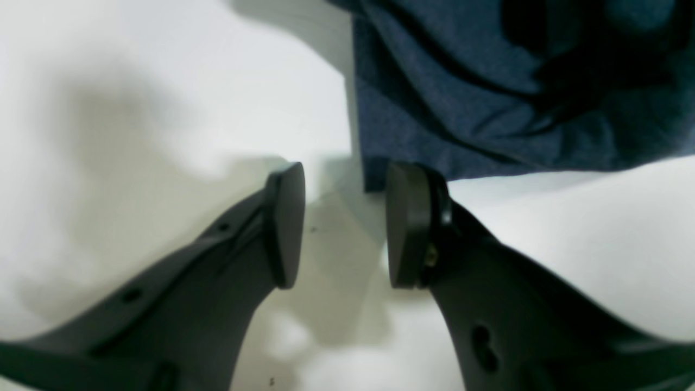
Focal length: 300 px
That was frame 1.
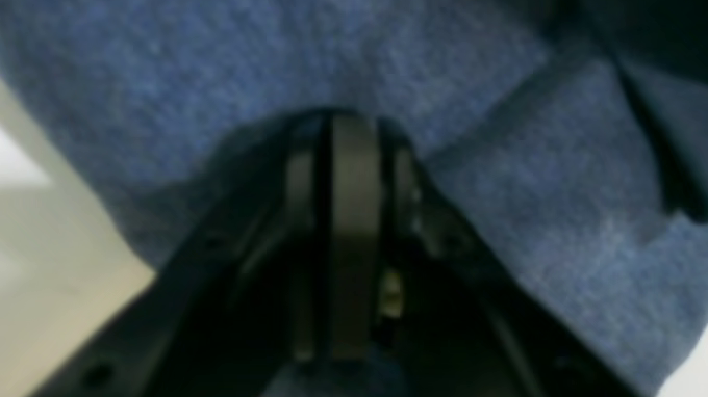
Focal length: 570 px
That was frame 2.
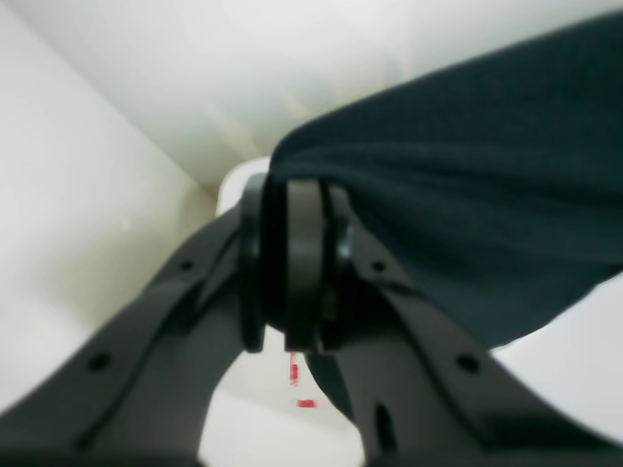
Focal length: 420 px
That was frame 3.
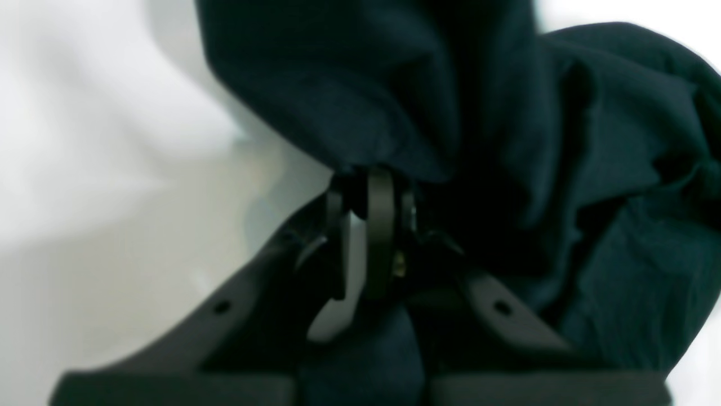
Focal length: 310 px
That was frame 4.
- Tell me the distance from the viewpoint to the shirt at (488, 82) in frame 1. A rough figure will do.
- around 5 inches
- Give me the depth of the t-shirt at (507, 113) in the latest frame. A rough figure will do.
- around 5 inches
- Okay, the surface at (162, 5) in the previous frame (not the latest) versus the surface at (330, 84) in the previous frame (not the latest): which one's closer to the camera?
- the surface at (162, 5) in the previous frame (not the latest)
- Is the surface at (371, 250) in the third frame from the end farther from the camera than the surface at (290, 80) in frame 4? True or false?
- false
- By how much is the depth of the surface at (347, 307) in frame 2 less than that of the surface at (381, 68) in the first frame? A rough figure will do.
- 1 inch
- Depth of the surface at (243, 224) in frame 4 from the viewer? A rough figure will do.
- around 5 inches
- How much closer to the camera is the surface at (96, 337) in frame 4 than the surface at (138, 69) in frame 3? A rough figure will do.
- 18 inches
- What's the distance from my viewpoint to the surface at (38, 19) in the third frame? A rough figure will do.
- around 20 inches
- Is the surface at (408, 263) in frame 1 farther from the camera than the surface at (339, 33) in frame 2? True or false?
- false
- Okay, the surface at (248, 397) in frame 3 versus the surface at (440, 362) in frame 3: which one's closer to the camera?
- the surface at (440, 362) in frame 3
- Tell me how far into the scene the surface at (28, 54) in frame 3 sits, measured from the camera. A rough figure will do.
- around 20 inches
